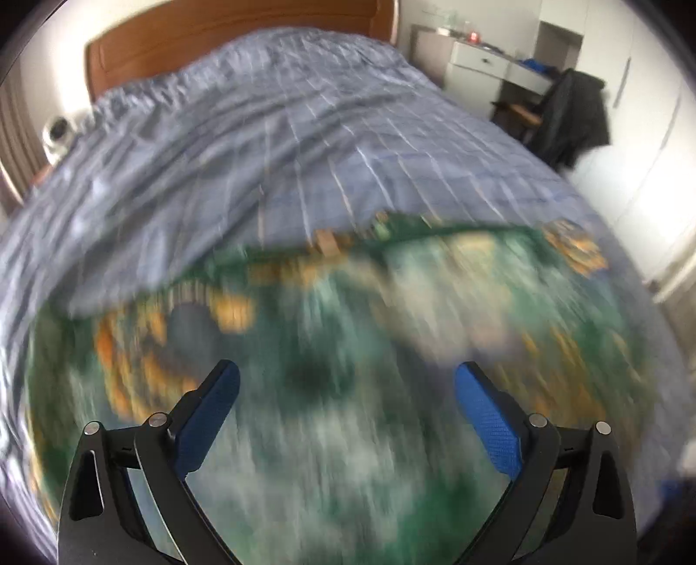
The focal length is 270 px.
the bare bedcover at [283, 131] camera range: 38.6 centimetres
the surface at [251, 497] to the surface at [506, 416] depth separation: 3.6 centimetres
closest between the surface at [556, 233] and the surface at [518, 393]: the surface at [518, 393]
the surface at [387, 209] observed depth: 26.4 centimetres
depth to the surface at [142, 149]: 38.1 centimetres
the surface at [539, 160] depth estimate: 39.7 centimetres
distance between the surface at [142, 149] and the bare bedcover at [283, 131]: 32.3 centimetres
